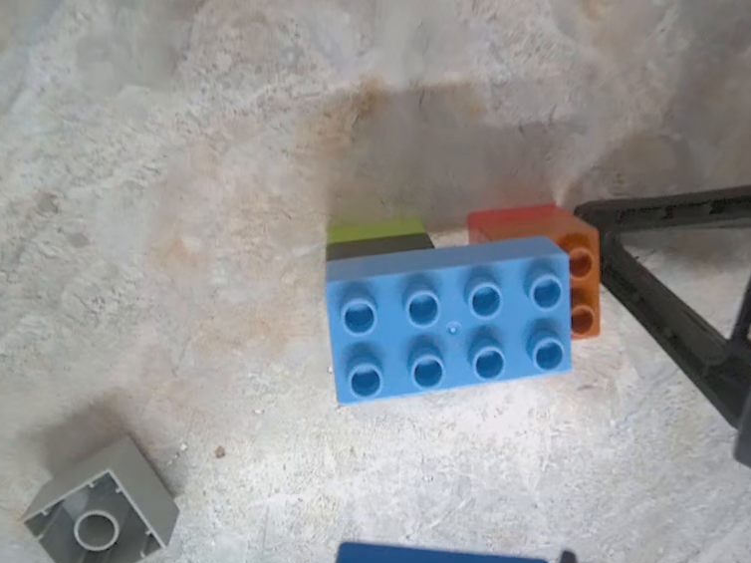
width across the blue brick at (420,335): 34 millimetres
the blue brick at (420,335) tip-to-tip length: 61 millimetres
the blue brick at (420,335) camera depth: 172 millimetres
